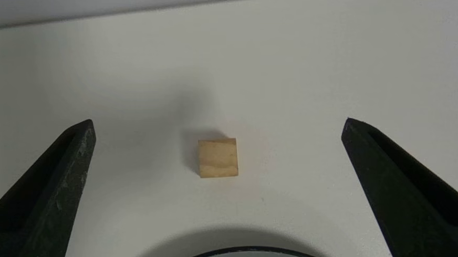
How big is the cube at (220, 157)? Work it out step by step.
Real size ~ 2.7 cm
Endpoints: (197, 159), (237, 156)
Size in pixels = sqrt((237 - 197)**2 + (159 - 156)**2) = 40 px
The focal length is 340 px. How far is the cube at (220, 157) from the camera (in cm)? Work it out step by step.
Depth = focal length * real size / size in pixels = 340 * 2.7 / 40 = 23.0 cm
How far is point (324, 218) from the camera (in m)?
0.244
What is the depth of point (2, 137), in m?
0.278
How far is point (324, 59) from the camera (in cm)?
26.0
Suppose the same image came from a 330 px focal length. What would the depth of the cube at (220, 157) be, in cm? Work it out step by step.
Depth = focal length * real size / size in pixels = 330 * 2.7 / 40 = 22.3 cm
